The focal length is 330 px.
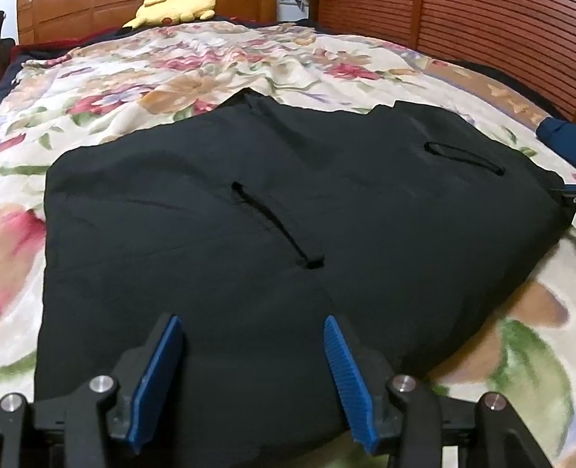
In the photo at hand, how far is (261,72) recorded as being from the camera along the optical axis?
0.585 metres

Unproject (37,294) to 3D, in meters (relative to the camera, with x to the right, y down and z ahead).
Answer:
(-0.172, 0.042, 0.171)

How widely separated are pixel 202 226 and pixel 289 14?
7.068ft

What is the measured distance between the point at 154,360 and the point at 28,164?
37.6 cm

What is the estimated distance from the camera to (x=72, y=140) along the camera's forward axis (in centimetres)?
35.5

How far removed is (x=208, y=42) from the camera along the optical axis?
1069mm

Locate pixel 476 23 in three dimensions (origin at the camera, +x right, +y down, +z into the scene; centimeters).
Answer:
(62.6, -66.8, 74.3)

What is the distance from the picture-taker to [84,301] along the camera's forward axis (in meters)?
0.131

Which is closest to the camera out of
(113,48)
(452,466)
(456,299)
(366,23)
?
(452,466)

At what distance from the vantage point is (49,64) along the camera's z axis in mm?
918

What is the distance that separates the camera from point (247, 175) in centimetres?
22.5

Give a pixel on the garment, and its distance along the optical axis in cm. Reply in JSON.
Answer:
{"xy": [289, 251], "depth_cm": 16.5}

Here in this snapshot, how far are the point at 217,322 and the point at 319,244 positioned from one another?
0.068m

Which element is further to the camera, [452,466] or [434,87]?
[434,87]

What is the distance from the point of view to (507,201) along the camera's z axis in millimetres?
197

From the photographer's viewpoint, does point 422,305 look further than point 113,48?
No

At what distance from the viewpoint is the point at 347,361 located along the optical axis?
9.2cm

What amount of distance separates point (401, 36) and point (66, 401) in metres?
1.392
